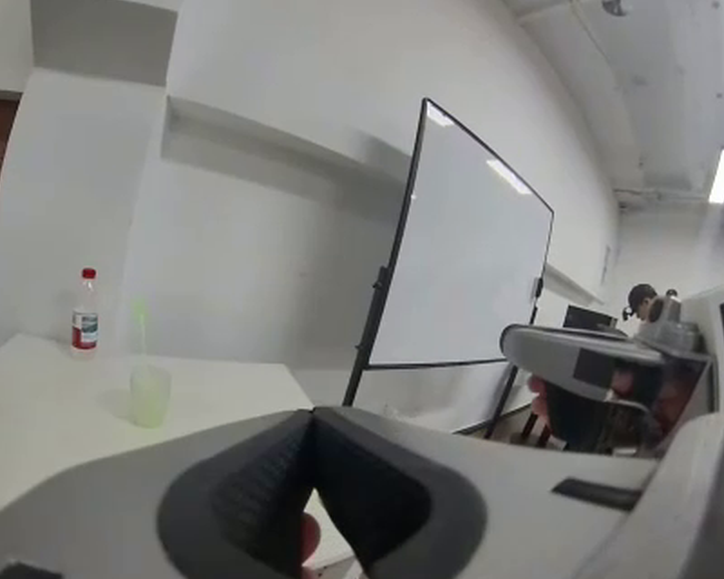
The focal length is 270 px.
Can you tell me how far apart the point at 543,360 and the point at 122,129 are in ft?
2.787

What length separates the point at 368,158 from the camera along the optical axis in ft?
3.091

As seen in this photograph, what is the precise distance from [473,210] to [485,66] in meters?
1.018

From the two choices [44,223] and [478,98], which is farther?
[478,98]

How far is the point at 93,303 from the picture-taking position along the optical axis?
0.451 m

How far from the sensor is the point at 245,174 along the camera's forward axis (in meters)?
0.756

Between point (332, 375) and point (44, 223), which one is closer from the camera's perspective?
point (44, 223)

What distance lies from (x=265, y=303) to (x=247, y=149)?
514mm

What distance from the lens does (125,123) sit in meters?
0.434

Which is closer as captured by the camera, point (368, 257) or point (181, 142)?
point (181, 142)

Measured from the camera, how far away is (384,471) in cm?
7.2

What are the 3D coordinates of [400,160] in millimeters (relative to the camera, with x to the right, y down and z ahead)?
(167, -505, 1035)

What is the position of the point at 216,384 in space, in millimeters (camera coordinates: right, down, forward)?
(-360, 249, 606)

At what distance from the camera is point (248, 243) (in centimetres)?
80.7

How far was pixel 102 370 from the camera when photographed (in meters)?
0.449

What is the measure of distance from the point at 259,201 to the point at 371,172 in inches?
17.47

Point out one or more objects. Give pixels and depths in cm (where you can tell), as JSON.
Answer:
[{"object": "thin green stick", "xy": [142, 332], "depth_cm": 64.6}, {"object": "pale green cup", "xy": [149, 393], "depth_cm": 37.3}, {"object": "whiteboard", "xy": [457, 246], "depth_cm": 105.8}, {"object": "white table", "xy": [13, 429]}, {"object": "water bottle", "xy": [82, 313]}]

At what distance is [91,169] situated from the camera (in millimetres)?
409
